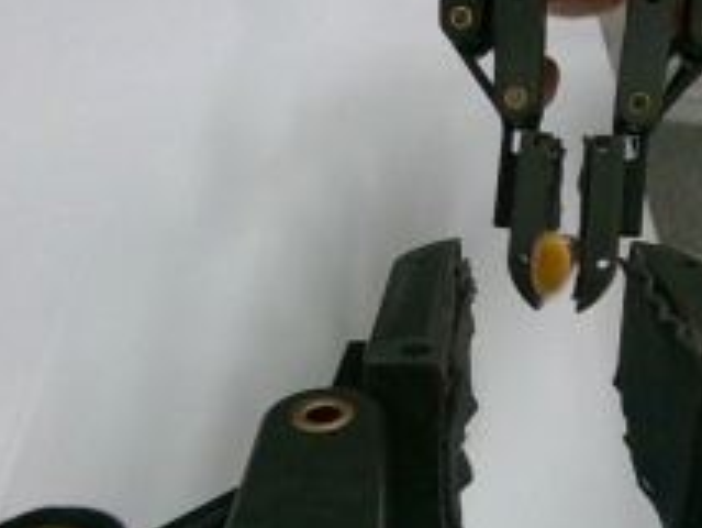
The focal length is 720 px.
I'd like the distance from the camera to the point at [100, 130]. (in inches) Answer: Roughly 15.5 inches.
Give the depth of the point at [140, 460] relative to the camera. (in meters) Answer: Roughly 0.283 meters.
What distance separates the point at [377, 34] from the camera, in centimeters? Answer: Roughly 44.1 centimeters.
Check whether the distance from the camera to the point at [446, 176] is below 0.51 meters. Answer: Yes.
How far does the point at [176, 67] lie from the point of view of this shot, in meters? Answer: Roughly 0.425 meters.
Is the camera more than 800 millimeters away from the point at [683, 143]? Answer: Yes.
